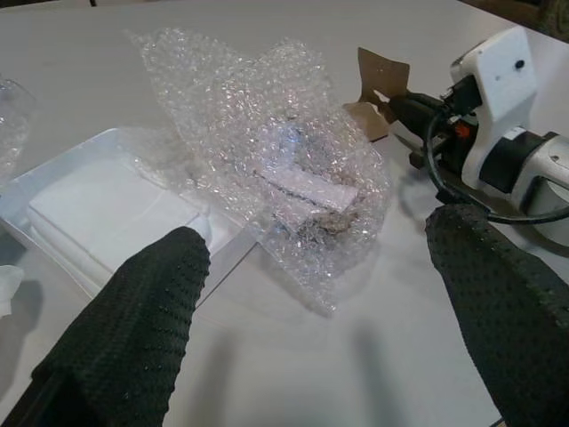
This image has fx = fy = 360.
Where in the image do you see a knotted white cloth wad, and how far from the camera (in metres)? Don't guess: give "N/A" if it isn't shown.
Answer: N/A
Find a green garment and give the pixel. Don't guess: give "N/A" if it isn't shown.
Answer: N/A
Is the surface at column 316, row 371 more than 0.09 m from where the picture was taken?
Answer: Yes
Point to any bubble wrap. Don't guess: give "N/A" if it isn't shown.
Answer: column 266, row 169
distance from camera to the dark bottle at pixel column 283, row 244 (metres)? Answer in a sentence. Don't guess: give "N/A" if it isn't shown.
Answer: N/A
